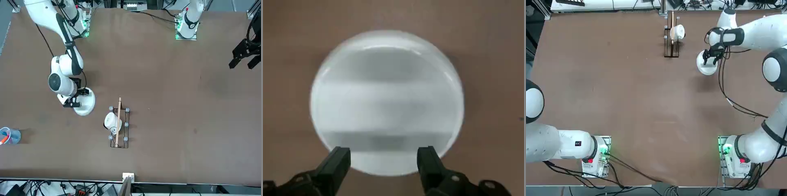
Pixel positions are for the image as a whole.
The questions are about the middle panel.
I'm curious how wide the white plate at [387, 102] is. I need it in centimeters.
16.4 centimeters.
